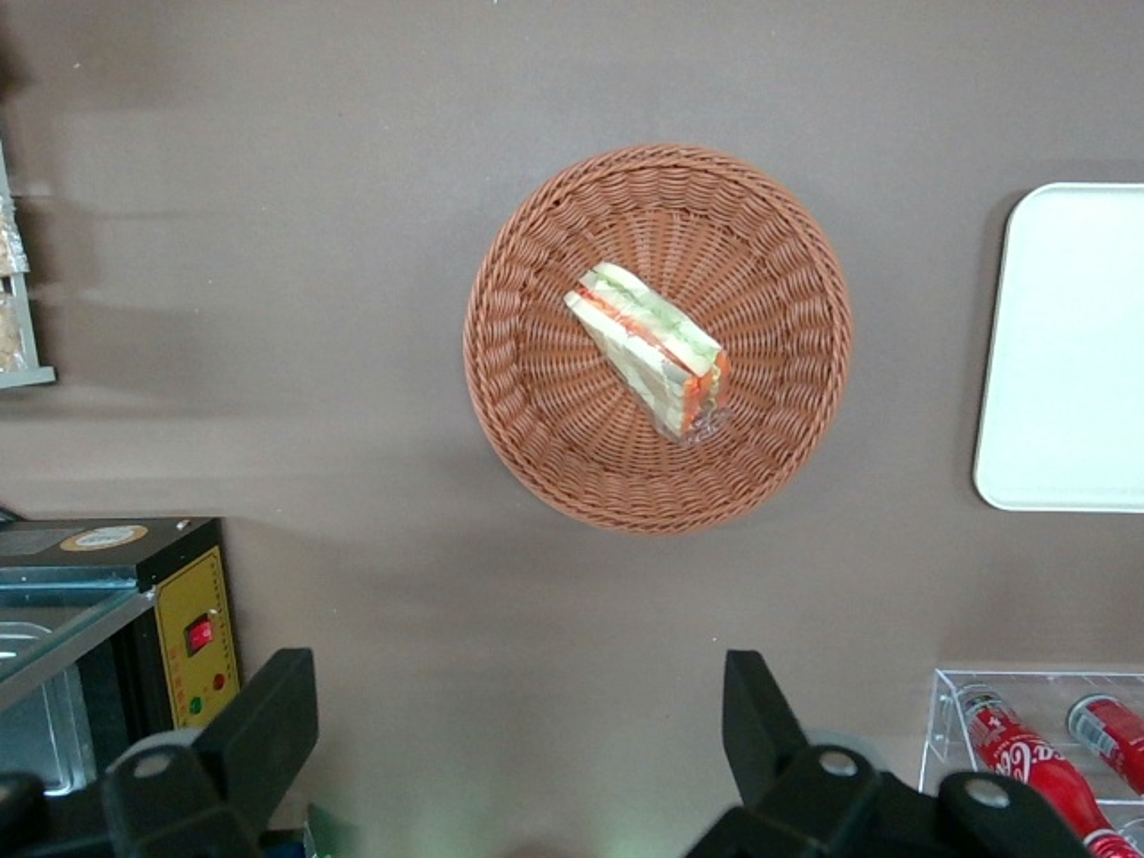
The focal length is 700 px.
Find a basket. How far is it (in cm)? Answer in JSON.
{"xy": [537, 429], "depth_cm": 57.3}
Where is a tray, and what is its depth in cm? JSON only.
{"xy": [1073, 349], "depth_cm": 56.6}
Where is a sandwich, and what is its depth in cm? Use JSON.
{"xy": [646, 349], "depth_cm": 47.6}
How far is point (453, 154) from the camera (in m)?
0.556
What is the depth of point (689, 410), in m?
0.492
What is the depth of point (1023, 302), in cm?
56.0
